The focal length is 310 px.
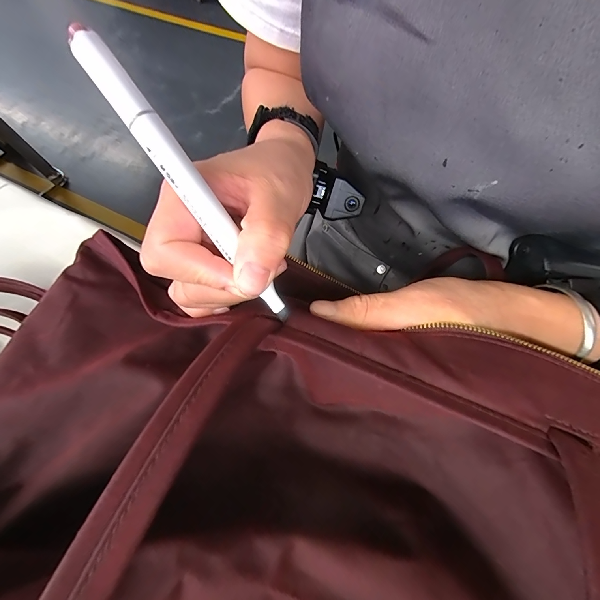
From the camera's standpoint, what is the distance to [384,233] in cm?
27.5

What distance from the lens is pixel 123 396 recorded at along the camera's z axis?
15.2 centimetres

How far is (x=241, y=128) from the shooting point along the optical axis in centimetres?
142.5

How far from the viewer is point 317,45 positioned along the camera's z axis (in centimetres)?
17.4

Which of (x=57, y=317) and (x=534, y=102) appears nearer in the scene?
(x=534, y=102)

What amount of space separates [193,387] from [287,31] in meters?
0.274

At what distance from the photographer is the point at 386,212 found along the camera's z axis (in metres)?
0.266

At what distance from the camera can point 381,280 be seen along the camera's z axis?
31.5cm

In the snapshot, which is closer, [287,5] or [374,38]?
[374,38]

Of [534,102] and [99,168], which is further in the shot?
[99,168]

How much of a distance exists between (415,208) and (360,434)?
0.537 feet

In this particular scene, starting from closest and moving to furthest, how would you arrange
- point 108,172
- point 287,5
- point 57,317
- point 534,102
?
point 534,102
point 57,317
point 287,5
point 108,172

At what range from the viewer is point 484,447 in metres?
0.154

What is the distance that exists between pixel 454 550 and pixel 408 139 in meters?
0.195

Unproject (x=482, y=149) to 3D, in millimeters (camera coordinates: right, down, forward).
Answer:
(86, -71, 148)

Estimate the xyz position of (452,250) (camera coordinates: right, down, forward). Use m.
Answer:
(0.121, -0.039, 0.247)

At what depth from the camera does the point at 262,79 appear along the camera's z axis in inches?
11.38

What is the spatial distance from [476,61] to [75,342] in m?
0.238

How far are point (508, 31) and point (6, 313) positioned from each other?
29.9 centimetres

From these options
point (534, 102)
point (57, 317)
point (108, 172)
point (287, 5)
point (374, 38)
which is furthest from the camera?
point (108, 172)

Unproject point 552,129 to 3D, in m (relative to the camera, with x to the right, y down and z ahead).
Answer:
(0.105, -0.071, 0.131)

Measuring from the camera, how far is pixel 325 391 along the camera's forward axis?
0.562 feet

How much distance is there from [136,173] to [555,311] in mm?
1539
